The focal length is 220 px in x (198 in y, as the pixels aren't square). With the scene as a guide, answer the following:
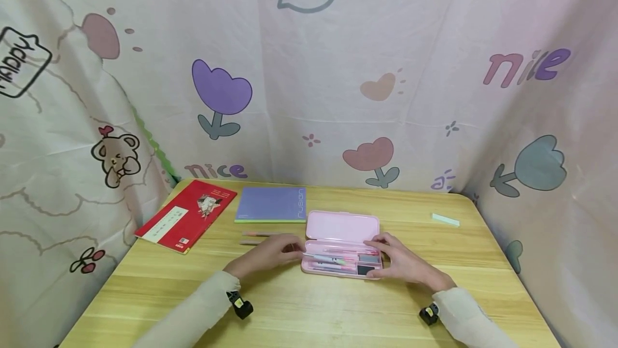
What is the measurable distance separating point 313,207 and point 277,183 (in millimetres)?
164

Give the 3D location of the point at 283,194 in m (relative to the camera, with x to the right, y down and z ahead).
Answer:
(-0.102, 0.077, 0.735)

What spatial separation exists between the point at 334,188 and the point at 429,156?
1.035 feet

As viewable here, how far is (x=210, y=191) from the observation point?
0.722 metres

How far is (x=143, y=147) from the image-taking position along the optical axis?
580 mm

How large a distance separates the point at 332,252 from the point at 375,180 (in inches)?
12.00

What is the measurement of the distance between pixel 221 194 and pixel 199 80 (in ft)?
1.214

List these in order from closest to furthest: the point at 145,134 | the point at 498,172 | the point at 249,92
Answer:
the point at 249,92
the point at 145,134
the point at 498,172

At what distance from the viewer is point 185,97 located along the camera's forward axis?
0.549 metres

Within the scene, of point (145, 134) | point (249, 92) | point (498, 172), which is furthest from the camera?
point (498, 172)

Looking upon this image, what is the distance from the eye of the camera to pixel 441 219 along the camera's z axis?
2.247ft

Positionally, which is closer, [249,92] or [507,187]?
[249,92]

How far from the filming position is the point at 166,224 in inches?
24.69

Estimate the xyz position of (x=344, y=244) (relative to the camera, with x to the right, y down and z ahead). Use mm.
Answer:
(80, 213, 601)

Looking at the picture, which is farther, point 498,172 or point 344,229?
point 498,172

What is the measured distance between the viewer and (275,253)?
0.508 meters

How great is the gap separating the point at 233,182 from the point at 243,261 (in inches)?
13.99

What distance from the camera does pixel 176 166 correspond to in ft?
2.374

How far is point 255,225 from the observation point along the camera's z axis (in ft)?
2.100

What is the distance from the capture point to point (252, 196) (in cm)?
71.9

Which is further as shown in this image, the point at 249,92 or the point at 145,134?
the point at 145,134

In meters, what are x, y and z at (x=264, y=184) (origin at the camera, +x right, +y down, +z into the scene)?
(-0.174, 0.043, 0.768)

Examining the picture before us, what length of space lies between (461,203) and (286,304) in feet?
2.095
